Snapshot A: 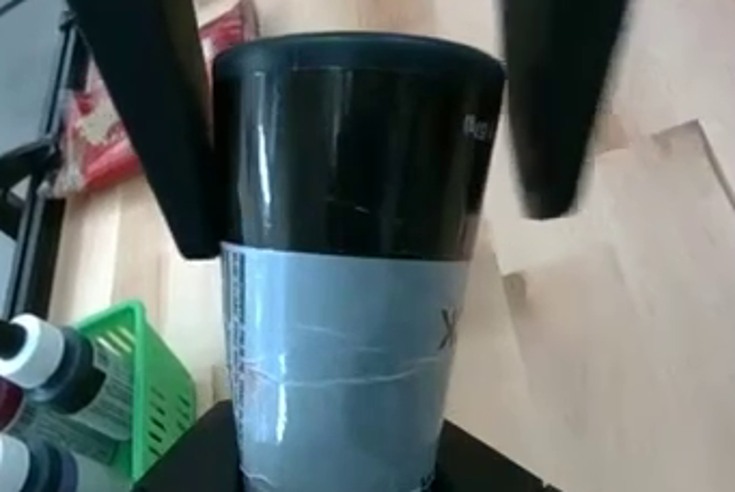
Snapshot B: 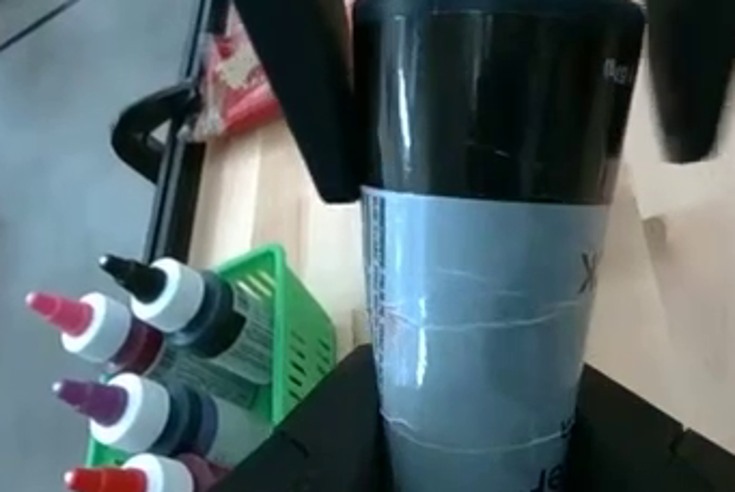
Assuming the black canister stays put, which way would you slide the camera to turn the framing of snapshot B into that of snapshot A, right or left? right
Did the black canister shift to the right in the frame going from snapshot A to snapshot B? yes
